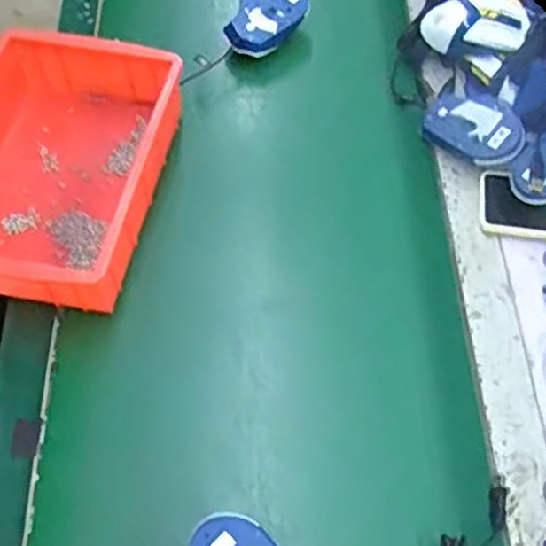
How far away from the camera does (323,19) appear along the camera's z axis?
2.878 ft

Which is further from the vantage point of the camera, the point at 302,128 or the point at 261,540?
the point at 302,128

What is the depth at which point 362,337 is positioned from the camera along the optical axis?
67.6 cm

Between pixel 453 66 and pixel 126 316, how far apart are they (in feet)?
1.58

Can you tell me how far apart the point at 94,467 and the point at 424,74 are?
1.879 feet

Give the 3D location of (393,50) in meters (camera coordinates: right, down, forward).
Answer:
(0.148, -0.275, 0.851)

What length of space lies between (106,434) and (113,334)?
0.323ft

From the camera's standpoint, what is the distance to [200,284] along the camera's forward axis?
70.9 centimetres

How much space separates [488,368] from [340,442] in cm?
16.0

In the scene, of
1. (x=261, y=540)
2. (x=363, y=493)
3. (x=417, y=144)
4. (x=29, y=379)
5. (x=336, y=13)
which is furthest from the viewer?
(x=336, y=13)

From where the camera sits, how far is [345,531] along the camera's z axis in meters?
0.57

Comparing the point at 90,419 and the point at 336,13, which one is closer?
the point at 90,419

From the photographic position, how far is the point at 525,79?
772mm

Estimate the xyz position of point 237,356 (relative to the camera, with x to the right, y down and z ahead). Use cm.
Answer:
(-3.4, 8.1, 67.2)

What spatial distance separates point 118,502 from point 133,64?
0.47m

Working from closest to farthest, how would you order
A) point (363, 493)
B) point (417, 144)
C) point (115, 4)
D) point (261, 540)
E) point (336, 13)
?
point (261, 540), point (363, 493), point (417, 144), point (336, 13), point (115, 4)

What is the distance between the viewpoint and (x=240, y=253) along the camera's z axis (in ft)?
2.39

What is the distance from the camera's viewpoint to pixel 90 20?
0.89 meters

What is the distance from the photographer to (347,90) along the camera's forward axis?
82.9cm

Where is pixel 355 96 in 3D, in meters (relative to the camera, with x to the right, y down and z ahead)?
(0.099, -0.211, 0.825)

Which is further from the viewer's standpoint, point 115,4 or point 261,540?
point 115,4

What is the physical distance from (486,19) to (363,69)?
0.15 metres

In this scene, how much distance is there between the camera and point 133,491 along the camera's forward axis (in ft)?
2.01
